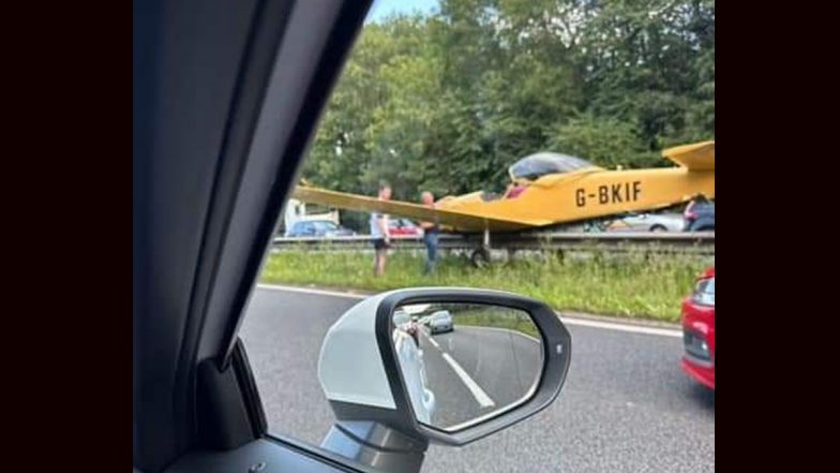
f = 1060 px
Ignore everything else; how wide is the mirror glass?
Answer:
0.143 m
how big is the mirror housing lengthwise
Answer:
0.243 m
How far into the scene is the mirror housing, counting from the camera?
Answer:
1.023 m
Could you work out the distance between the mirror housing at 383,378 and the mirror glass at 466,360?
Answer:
0.085 m
